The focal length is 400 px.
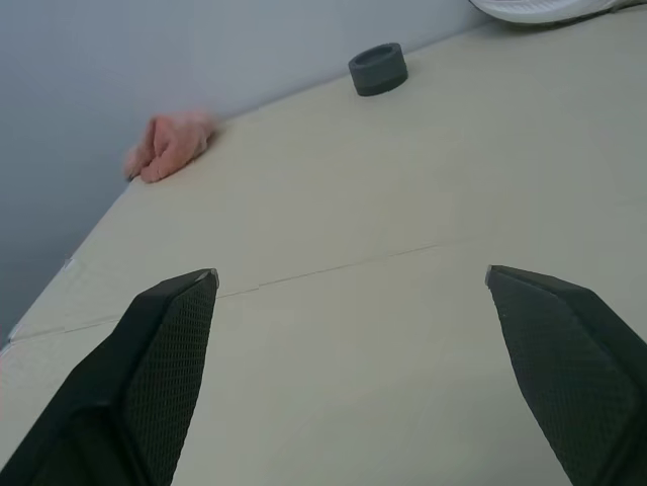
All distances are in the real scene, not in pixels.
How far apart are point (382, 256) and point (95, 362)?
20.5 centimetres

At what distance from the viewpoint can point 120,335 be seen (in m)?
0.066

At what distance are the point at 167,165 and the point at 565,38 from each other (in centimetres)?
47.2

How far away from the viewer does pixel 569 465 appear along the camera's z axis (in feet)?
0.234

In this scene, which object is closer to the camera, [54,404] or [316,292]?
[54,404]

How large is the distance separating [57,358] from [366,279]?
0.833 feet

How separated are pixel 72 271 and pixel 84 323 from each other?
0.401 feet

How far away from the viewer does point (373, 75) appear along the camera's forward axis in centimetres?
44.9

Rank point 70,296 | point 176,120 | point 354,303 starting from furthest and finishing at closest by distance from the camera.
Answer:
point 176,120 → point 70,296 → point 354,303

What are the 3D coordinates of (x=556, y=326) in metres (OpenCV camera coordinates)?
(0.043, 0.015, 0.074)

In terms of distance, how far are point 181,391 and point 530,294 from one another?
73 millimetres

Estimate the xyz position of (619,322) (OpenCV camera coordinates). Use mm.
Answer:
(49, 13, 66)

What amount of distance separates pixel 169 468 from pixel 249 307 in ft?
0.634

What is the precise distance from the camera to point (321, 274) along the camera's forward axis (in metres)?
0.261

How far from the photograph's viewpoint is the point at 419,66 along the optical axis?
0.483m

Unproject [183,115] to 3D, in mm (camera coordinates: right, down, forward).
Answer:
(-185, -174, 535)

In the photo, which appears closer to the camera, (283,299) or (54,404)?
(54,404)

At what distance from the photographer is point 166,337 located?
0.070m

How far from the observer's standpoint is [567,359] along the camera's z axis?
0.231 ft

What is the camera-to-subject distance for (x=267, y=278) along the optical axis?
11.01 inches

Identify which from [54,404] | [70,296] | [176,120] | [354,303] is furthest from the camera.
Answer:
[176,120]

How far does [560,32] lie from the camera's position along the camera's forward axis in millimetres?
403

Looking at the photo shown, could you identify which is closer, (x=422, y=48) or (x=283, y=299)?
(x=283, y=299)
